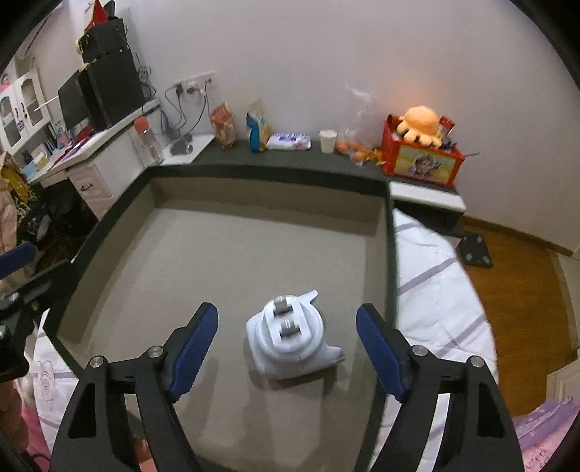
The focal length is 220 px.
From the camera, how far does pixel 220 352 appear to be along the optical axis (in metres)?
0.157

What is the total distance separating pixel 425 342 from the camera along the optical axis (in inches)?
5.74

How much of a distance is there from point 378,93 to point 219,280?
3.186ft

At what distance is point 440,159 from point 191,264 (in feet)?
2.974

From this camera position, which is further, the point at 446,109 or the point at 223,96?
the point at 223,96

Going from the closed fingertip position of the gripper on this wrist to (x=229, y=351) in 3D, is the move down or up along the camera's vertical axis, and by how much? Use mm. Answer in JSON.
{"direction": "down", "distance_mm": 42}

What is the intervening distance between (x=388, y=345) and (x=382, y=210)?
5.62 inches

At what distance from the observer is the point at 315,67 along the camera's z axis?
69.4 cm

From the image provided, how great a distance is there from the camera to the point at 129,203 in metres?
0.222

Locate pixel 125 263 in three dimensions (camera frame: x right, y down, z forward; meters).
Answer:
(-0.190, 0.017, 0.216)

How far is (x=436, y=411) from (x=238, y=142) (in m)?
1.180

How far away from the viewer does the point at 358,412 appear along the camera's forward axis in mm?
121

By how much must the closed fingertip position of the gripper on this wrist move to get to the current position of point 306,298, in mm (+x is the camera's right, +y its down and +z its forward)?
(11, -7, 5)

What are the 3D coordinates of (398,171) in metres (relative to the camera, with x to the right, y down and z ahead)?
(0.451, -0.310, 0.778)

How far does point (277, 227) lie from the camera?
0.750ft

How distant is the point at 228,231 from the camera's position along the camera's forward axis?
230 mm

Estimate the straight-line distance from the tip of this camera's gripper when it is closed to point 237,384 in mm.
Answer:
74

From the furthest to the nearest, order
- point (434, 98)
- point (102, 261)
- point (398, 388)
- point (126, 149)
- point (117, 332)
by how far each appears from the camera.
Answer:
point (126, 149)
point (434, 98)
point (102, 261)
point (117, 332)
point (398, 388)

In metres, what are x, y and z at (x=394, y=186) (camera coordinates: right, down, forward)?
(0.415, -0.239, 0.755)

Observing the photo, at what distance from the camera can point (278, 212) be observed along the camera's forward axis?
0.771 feet

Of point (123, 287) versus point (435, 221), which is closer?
point (123, 287)

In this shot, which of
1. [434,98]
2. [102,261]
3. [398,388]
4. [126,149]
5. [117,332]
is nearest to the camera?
[398,388]

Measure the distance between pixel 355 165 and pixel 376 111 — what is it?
288 millimetres

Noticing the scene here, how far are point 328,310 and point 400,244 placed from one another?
103mm

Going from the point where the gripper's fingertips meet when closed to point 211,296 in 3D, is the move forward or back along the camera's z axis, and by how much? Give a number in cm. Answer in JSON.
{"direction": "forward", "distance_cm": 5.8}

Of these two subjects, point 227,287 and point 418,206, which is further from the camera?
point 418,206

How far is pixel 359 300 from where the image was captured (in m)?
0.175
